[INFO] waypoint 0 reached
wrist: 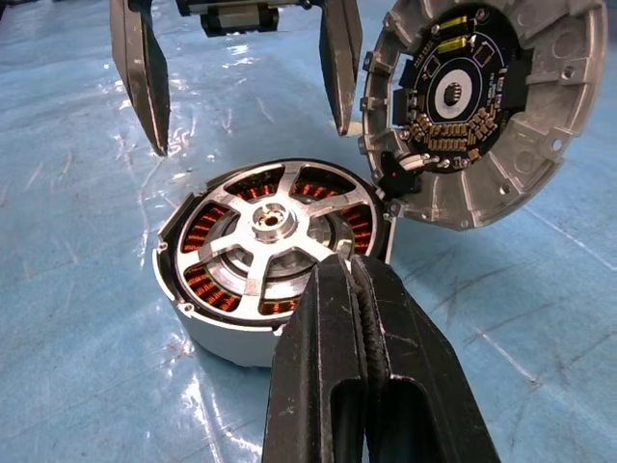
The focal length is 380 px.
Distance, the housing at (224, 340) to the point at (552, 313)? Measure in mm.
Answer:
127
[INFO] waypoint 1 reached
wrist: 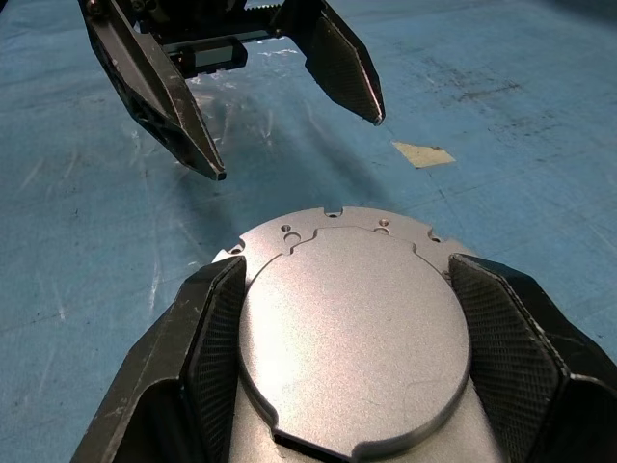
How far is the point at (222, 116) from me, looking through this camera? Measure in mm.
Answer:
246
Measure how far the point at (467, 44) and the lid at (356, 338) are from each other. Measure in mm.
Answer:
348
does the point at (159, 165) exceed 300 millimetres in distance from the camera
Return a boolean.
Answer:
false
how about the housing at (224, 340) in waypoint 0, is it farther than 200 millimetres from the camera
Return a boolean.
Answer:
false
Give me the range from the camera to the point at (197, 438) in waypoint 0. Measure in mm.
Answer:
122
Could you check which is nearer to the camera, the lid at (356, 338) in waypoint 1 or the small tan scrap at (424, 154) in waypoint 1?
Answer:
lid
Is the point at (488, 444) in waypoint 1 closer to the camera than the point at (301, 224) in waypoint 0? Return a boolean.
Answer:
true
